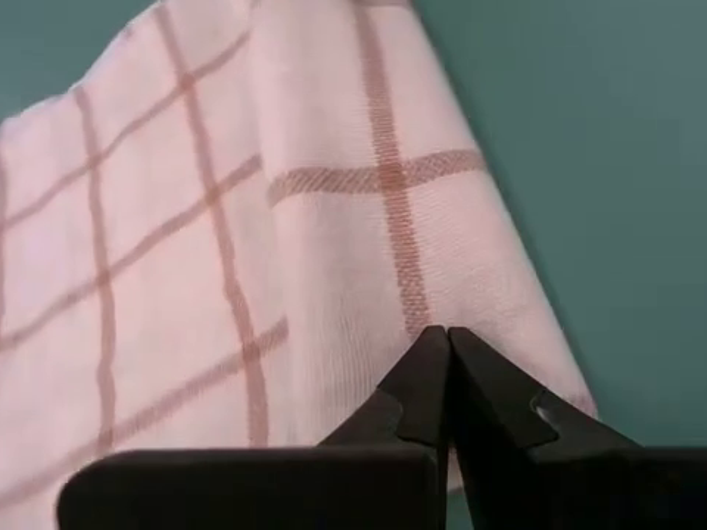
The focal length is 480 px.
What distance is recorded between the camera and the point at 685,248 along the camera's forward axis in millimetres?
96

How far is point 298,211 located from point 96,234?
0.364ft

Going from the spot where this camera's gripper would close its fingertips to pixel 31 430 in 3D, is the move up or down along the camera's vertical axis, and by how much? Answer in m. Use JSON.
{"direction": "down", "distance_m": 0.042}

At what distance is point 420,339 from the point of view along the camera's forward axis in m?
0.098

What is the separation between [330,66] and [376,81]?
16mm

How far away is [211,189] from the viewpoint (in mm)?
174

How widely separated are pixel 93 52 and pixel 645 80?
0.254 m

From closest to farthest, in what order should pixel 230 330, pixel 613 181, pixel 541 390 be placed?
1. pixel 541 390
2. pixel 613 181
3. pixel 230 330

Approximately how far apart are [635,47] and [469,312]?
80 mm

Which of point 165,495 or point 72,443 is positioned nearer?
point 165,495

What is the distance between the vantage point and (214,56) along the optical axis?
0.190m

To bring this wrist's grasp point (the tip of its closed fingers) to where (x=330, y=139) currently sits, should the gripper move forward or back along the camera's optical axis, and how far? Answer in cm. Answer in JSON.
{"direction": "forward", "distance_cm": 3.0}

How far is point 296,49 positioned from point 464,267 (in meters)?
0.088

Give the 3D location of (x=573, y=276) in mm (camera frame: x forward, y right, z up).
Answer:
(106, 51, -3)

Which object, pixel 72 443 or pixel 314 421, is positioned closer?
pixel 314 421

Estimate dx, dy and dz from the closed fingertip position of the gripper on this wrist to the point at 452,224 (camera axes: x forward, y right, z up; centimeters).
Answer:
(1.1, 0.4, 3.0)

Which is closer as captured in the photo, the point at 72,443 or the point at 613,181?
the point at 613,181

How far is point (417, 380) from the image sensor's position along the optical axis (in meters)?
0.077

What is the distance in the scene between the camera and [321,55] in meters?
0.147

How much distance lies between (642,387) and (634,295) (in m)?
0.020

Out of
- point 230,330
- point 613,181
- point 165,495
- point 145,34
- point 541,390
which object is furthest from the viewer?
point 145,34

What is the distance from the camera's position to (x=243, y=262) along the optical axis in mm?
157

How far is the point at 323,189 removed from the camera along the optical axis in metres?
0.133

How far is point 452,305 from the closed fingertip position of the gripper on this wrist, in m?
0.011

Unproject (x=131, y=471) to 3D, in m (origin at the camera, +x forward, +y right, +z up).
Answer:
(0.037, -0.017, -0.016)

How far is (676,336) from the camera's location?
9.3cm

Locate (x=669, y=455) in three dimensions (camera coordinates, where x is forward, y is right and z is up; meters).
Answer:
(0.033, 0.024, -0.014)
